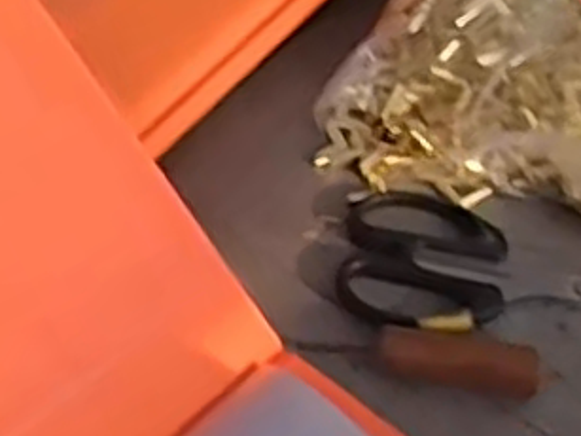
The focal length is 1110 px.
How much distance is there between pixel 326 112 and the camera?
534mm

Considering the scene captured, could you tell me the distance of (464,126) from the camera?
0.520m

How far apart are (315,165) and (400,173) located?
0.041 meters

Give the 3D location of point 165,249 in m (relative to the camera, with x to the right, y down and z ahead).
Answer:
(-0.050, 0.012, 0.441)

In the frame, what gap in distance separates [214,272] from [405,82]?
15.4 cm

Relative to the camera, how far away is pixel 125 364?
0.434m

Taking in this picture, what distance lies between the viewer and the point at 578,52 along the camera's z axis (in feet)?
1.721

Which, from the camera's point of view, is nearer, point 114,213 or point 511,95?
point 114,213

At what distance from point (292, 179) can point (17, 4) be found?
0.153m

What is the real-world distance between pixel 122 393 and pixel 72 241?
0.205 feet

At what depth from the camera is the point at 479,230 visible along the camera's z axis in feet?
1.616

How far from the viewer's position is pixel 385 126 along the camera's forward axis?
0.535 metres

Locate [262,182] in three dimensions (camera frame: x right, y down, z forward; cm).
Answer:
(-1.3, -1.7, 52.5)

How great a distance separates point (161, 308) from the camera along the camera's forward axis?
437mm

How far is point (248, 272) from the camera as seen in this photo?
19.43 inches

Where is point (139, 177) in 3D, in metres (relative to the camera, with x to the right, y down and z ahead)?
(-0.060, -0.016, 0.443)

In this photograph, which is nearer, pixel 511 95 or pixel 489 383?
pixel 489 383

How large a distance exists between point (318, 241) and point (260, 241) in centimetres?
2.7

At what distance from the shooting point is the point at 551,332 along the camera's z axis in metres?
0.466

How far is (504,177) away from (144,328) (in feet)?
0.613

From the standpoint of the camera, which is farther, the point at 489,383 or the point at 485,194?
the point at 485,194
